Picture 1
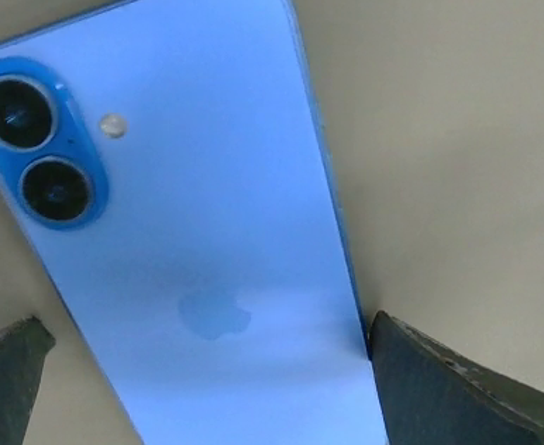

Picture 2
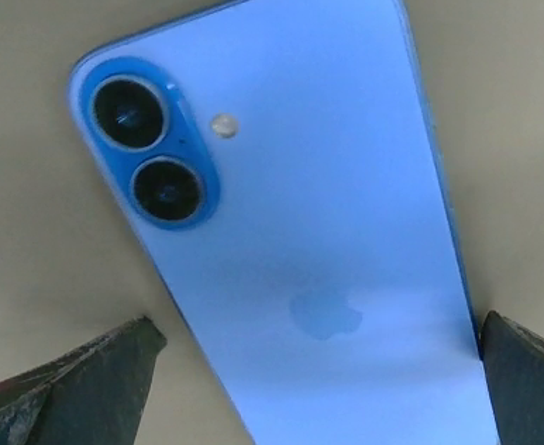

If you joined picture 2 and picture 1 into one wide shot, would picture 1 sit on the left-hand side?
No
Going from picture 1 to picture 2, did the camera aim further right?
No
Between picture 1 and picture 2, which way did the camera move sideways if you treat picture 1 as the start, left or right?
Left
